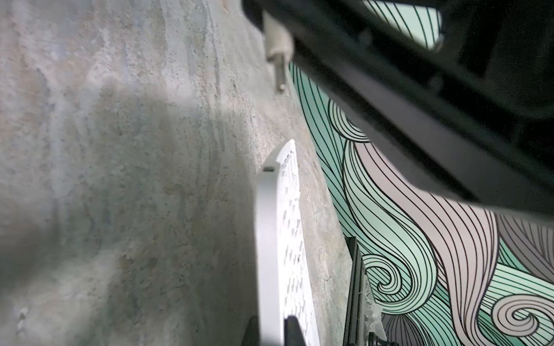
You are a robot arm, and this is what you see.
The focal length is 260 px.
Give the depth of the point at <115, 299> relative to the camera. 108 millimeters
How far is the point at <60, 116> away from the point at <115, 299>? 74 millimeters
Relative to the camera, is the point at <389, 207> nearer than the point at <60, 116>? No
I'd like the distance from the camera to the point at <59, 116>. 107 millimeters
